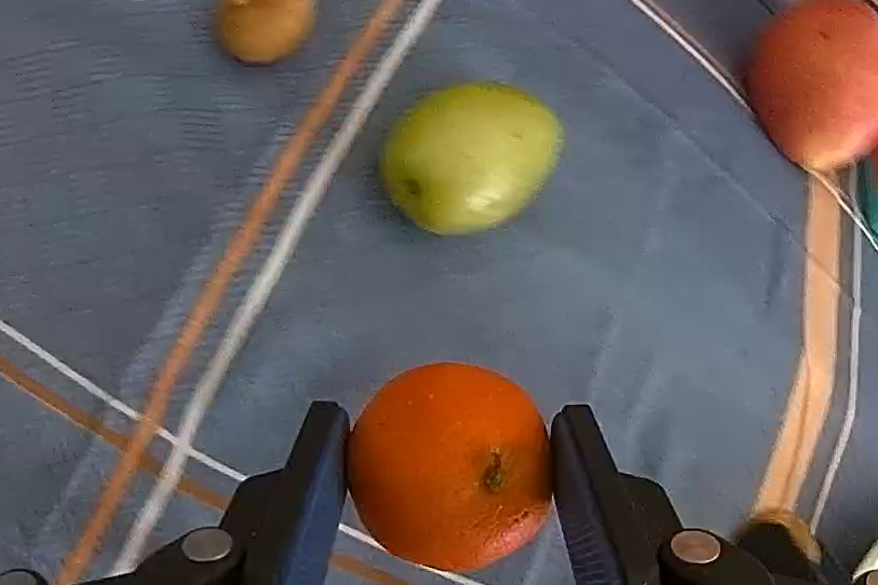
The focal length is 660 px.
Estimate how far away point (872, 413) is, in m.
0.26
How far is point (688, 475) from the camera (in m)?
0.20
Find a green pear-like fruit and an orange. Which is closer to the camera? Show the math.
Green pear-like fruit: pixel (469, 155), depth ≈ 16.0 cm
Orange: pixel (448, 472), depth ≈ 10.5 cm
Depths: 10.5 < 16.0
Answer: orange
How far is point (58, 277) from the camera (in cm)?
13.5
